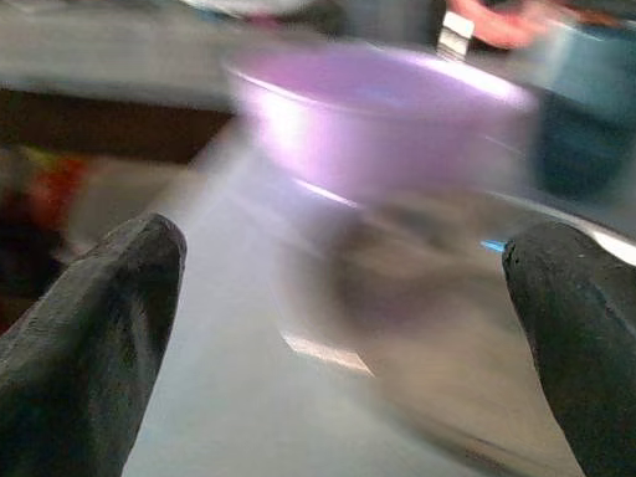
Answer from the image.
[request] Distance of the point at [270, 388] from the lens in mm? A rough figure will do. Number only.
[reply] 159
[request] Estimate how far from the lens the point at [214, 447] is. [mm] A rough figure will do. Number only.
[reply] 139
[request] I'd like the distance from the camera to the point at [338, 316]. [mm] A rough figure will do. Number only.
[reply] 190
[request] Depth estimate for the point at [620, 297], please. [mm] A rough figure will do. Number only.
[reply] 69
[request] Give me the range from the camera to the point at [601, 333]. [mm] A rough figure will do. Number only.
[reply] 69
[request] Let me know how far beyond the point at [147, 227] the point at [617, 103] sits along the viewing direction. [mm] A rough figure will do. Number only.
[reply] 166
[request] Please give distance of the point at [601, 333] from the point at [270, 388]. [mm] A rough figure will do. Number only.
[reply] 110
